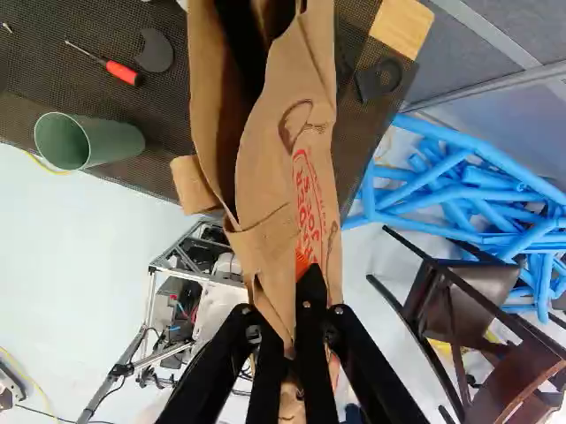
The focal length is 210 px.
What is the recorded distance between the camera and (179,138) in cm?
48.0

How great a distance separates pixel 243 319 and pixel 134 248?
56.20 inches

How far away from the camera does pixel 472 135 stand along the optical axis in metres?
1.015

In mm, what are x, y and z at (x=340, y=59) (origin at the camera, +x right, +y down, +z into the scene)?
(104, -346, 450)

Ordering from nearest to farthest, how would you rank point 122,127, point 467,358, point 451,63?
1. point 122,127
2. point 451,63
3. point 467,358

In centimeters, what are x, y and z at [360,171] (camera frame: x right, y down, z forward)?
(17.5, -12.4, 53.6)

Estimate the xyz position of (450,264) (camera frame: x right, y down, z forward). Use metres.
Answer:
(0.705, 0.194, 0.931)

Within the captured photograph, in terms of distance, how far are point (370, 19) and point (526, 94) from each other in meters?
0.541

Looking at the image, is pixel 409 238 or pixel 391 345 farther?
pixel 391 345

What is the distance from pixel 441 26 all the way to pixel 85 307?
2155 mm

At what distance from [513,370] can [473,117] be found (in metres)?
0.890

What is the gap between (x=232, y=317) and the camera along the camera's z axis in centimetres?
12.0

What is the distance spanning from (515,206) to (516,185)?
0.593 ft

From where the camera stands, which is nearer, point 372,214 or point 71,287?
point 372,214

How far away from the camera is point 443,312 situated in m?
0.895

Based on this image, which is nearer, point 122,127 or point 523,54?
point 122,127

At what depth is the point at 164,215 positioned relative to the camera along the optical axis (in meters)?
1.182

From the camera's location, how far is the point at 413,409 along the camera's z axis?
78 millimetres

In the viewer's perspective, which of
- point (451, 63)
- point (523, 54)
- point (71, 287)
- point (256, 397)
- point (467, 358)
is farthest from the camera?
point (467, 358)

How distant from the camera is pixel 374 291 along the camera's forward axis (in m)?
1.461

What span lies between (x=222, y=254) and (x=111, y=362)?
151.0 centimetres

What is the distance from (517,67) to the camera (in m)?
0.503

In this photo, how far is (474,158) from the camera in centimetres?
117.9
